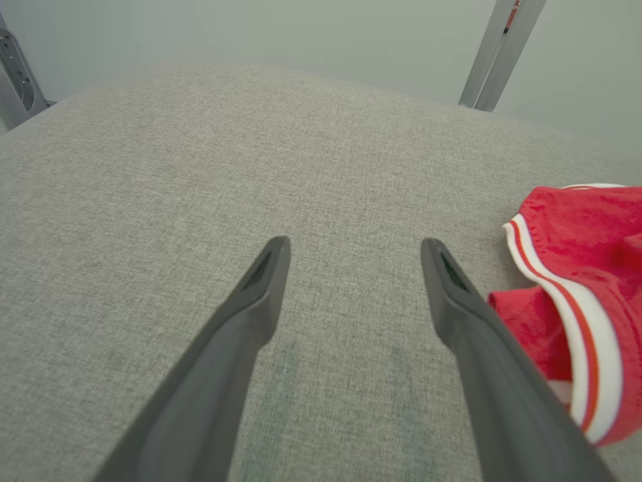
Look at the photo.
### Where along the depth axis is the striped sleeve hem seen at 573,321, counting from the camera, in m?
0.113

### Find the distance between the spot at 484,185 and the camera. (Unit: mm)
229

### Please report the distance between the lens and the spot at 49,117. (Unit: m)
0.273

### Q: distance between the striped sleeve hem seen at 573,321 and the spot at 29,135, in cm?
35.8

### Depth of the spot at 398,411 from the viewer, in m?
0.133

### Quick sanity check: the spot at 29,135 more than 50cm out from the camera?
no

